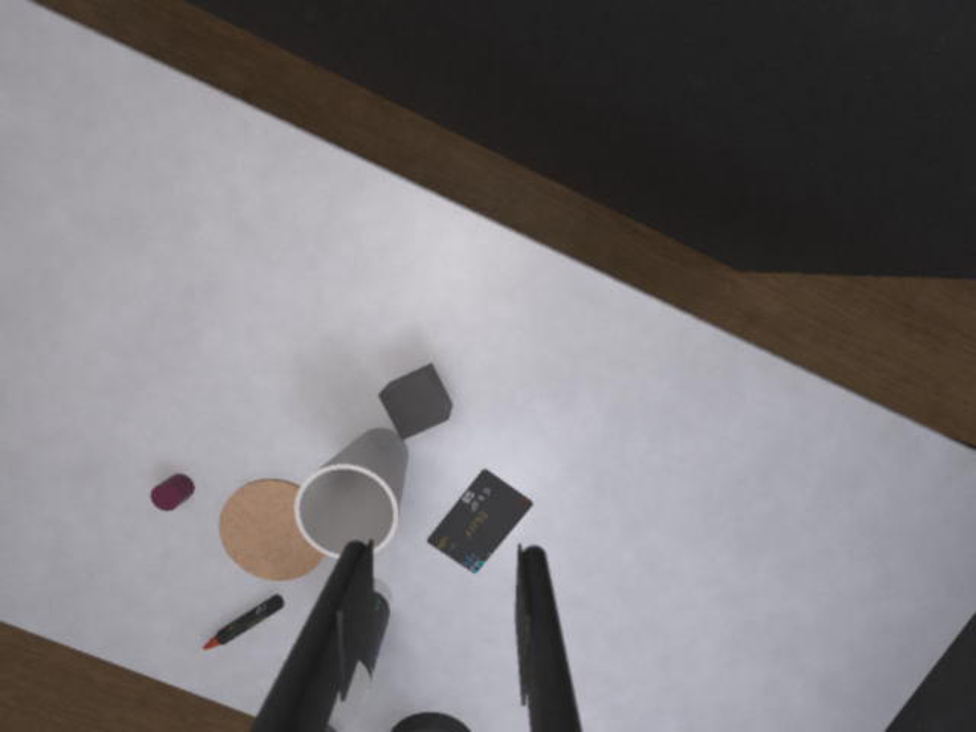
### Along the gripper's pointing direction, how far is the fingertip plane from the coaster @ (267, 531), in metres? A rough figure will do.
It's 0.26 meters.

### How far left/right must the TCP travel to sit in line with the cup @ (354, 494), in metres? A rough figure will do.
Close to 0.09 meters to the left.

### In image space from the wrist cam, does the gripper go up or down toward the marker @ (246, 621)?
Down, toward the marker @ (246, 621).

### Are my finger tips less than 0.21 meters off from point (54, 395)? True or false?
False.

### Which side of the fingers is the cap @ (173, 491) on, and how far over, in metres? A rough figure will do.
Close to 0.24 meters to the left.

